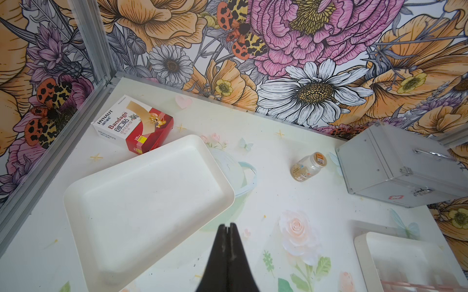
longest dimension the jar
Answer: Measured end to end, the jar is approximately 4.0 inches.
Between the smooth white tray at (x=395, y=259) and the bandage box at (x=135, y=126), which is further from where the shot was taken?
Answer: Comparing the bandage box at (x=135, y=126) with the smooth white tray at (x=395, y=259), the object at greater depth is the smooth white tray.
